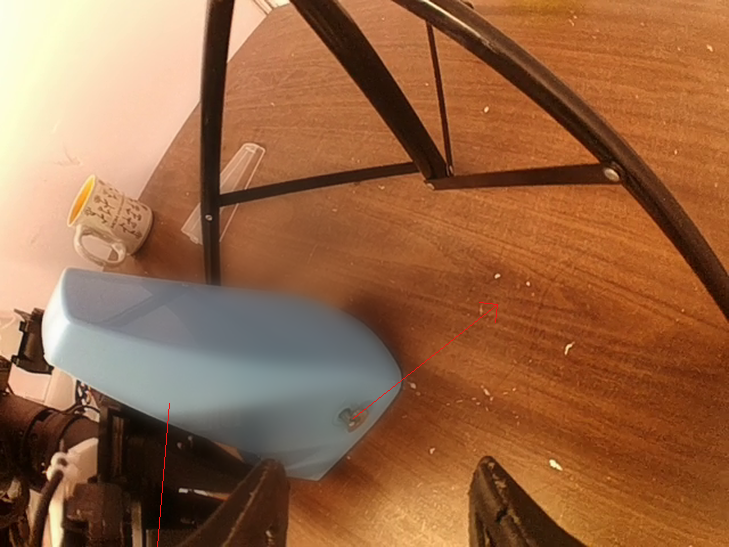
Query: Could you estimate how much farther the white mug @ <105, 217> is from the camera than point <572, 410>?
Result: 27.4 cm.
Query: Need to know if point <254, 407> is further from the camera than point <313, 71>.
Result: No.
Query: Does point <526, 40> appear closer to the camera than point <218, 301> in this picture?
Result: No.
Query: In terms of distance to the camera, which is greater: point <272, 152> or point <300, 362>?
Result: Point <272, 152>.
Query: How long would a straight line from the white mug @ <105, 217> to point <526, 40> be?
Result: 57.5 cm.
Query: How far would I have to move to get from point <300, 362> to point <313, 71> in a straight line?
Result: 42.1 cm.
